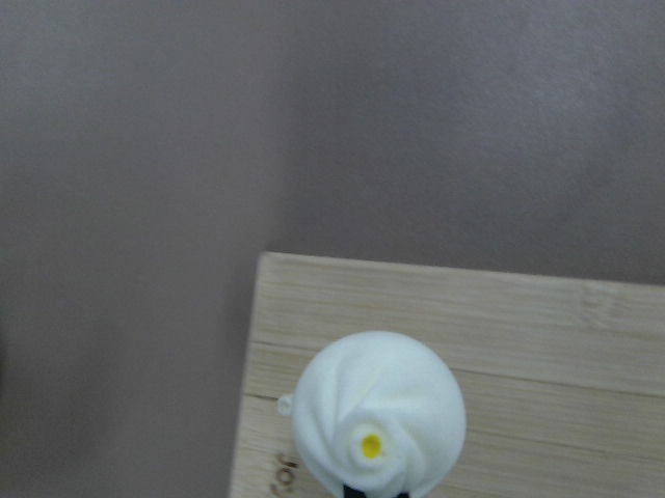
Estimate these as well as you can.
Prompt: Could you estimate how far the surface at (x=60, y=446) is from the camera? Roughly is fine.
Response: 25 cm.

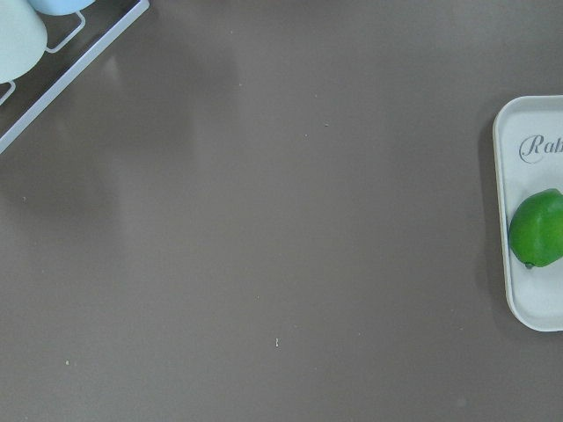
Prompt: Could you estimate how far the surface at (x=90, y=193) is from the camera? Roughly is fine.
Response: 37 cm.

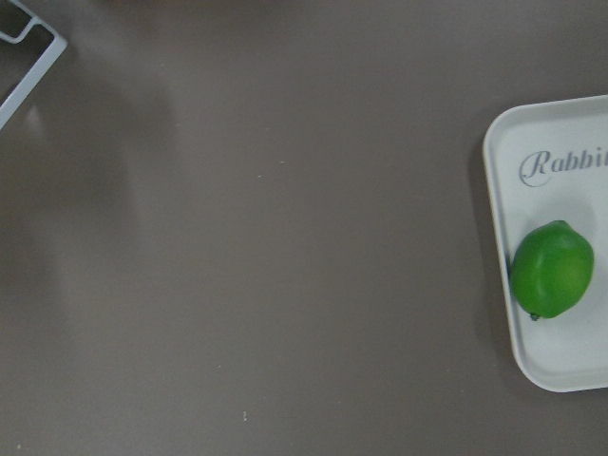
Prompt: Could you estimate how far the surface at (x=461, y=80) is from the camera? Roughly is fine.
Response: 35 cm.

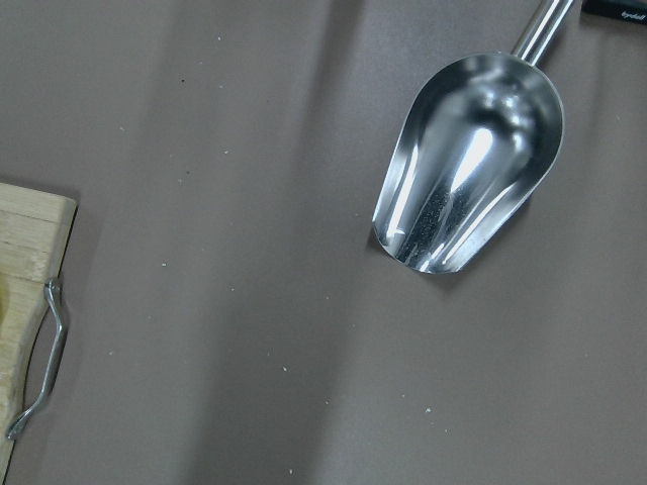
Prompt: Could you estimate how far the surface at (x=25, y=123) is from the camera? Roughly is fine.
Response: 37 cm.

